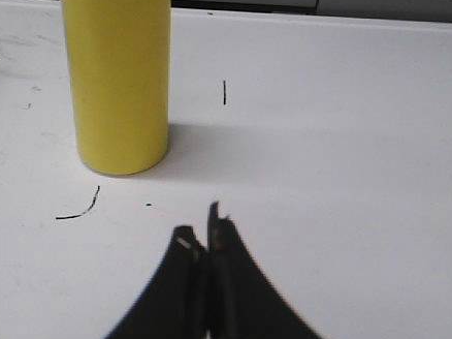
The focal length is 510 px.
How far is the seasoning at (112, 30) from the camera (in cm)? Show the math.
Actual size ≈ 5.9 cm
Opposite edges: (65, 32), (171, 29)
Size in pixels = √((171 − 65)² + (32 − 29)²) = 106 px
Distance = focal length × actual size ÷ size in pixels = 510 × 5.9 ÷ 106 = 28.4 cm
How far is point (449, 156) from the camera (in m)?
0.376
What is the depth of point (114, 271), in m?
0.277
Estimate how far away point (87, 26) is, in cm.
27.3
